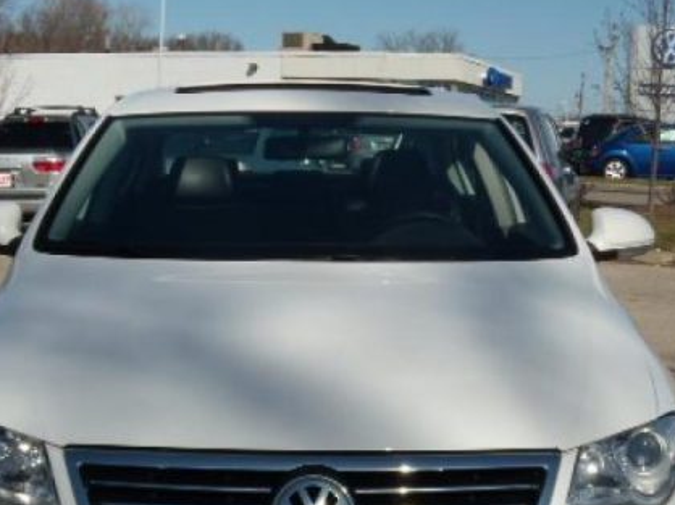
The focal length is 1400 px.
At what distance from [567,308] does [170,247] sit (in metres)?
1.21

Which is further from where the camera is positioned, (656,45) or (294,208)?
(656,45)

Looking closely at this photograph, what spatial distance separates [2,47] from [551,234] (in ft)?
183

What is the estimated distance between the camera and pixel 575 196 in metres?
16.0

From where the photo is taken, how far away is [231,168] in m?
4.77

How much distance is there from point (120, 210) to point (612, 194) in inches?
996

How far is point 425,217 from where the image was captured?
4.56 meters

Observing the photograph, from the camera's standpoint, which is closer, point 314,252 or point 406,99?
point 314,252

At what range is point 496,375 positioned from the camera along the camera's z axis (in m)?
3.27

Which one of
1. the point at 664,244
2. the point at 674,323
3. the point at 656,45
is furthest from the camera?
the point at 656,45

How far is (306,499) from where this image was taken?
2.90 meters

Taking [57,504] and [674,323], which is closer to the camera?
[57,504]

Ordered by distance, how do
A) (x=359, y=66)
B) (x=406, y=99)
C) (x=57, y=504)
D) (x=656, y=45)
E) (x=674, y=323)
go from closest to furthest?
(x=57, y=504)
(x=406, y=99)
(x=674, y=323)
(x=656, y=45)
(x=359, y=66)

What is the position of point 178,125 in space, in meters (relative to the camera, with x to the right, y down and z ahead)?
(-0.57, -0.46, 5.06)

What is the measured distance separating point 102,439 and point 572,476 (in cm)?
102

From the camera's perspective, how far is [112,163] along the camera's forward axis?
4888 mm

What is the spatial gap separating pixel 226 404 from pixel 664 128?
1371 inches

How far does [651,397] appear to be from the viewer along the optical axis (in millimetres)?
3358

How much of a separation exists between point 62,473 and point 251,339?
26.2 inches

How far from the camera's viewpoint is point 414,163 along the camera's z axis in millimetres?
4839

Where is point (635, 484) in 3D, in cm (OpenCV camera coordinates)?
(67, 52, 315)

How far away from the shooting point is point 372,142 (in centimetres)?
499

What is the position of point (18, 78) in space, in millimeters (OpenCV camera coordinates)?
(-12963, -7095, 56743)
